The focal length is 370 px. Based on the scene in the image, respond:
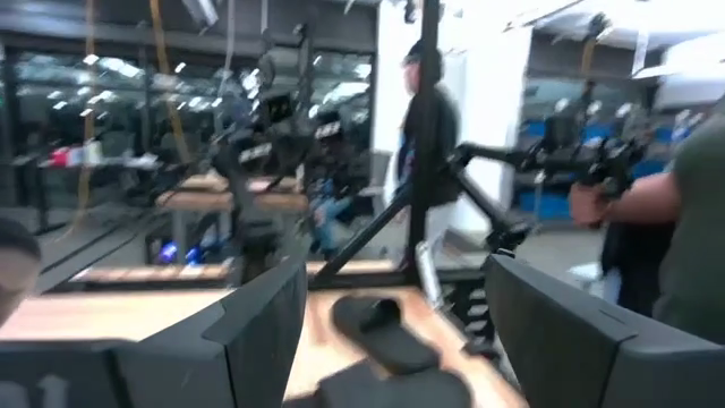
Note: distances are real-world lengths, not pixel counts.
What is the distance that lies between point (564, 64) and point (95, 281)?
19.334 feet

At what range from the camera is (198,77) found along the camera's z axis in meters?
4.547

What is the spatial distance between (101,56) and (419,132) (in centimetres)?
494.1

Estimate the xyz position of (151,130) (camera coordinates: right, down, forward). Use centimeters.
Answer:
(-258.2, -92.7, 440.5)

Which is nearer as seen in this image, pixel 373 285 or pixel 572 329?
pixel 572 329

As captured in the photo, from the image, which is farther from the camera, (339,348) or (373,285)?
(373,285)

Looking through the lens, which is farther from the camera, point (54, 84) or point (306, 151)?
point (54, 84)

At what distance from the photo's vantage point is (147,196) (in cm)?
436.1

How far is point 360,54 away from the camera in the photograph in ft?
16.962

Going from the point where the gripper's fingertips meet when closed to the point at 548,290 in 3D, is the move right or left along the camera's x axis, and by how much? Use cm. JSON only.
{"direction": "right", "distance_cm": 2.9}

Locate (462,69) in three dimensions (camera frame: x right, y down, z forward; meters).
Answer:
(1.213, -1.709, 4.536)

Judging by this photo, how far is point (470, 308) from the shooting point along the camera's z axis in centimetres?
91.0

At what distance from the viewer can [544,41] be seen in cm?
501.6

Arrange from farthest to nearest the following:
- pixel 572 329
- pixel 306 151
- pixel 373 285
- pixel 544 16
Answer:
pixel 544 16 → pixel 373 285 → pixel 306 151 → pixel 572 329

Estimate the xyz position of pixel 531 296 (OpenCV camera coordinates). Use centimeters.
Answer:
(3.7, 2.0, 8.1)

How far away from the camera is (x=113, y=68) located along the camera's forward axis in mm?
4269

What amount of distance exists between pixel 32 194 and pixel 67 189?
330 mm

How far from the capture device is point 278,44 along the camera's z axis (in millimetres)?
4819

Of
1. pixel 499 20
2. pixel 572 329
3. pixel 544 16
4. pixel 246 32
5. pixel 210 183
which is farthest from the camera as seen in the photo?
pixel 246 32

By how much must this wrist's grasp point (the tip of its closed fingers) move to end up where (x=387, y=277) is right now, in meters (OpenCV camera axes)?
(0.045, 0.148, 0.773)

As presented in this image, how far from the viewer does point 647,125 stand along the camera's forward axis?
16.459 ft

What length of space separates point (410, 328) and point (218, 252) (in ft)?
8.793

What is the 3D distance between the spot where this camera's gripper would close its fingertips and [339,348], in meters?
0.534

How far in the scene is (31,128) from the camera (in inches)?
160.63

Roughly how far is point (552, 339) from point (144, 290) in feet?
2.833

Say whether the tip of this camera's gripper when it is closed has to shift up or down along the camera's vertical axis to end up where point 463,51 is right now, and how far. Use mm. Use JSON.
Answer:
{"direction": "up", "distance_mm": 1933}

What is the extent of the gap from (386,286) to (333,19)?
5.037 meters
